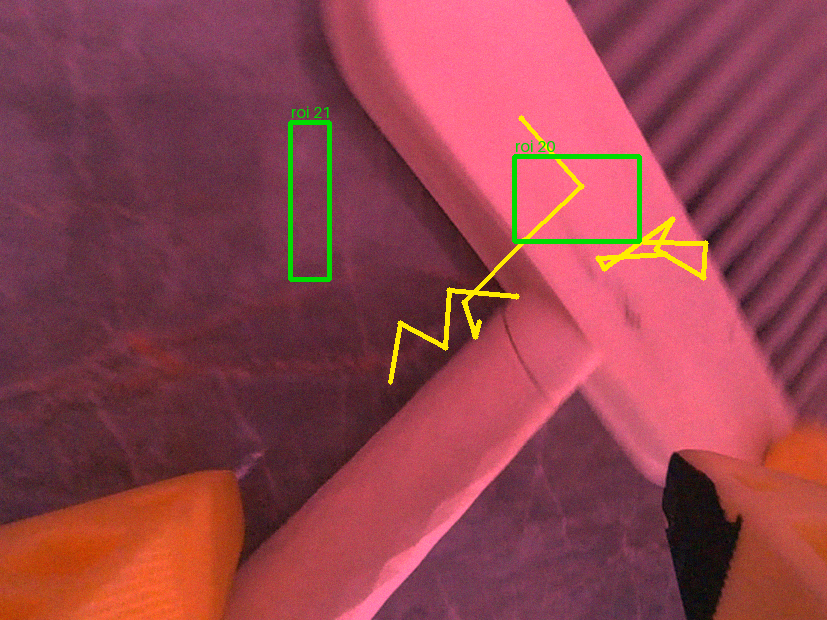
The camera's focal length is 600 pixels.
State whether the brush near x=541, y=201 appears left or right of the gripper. right
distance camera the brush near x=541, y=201 around 99 millimeters
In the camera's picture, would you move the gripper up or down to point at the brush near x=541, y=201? up
